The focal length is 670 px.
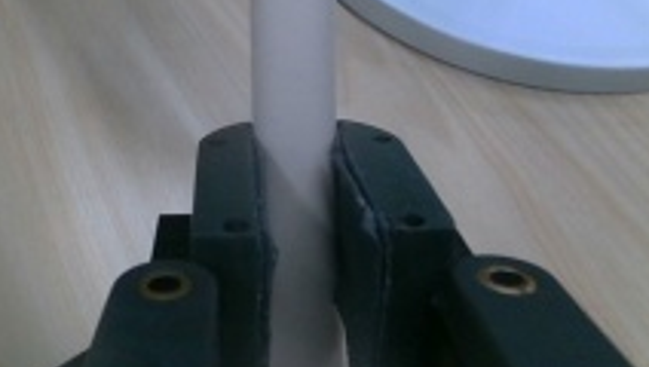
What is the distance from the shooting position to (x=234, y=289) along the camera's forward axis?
73 millimetres

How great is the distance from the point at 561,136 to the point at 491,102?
0.025 metres

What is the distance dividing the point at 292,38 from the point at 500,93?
0.167 metres

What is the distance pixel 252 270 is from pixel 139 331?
0.051 ft

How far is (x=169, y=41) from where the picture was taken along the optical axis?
239 mm

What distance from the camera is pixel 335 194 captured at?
0.309 feet

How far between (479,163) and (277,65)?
14.5 cm

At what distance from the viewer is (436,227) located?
77 mm

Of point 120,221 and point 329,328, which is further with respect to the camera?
point 120,221

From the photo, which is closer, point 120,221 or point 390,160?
point 390,160

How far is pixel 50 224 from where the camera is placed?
193mm

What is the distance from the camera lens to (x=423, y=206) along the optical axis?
8.2 centimetres

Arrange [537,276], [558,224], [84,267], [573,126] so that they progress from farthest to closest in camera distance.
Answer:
[573,126] > [558,224] > [84,267] > [537,276]

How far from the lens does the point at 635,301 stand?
202 millimetres

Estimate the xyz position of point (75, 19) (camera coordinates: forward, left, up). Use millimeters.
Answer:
(240, 95, 62)

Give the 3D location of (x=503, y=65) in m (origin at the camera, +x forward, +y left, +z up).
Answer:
(0.240, -0.061, 0.041)

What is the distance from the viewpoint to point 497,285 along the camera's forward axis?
74 millimetres

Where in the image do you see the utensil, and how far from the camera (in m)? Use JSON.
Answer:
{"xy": [292, 50], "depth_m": 0.088}
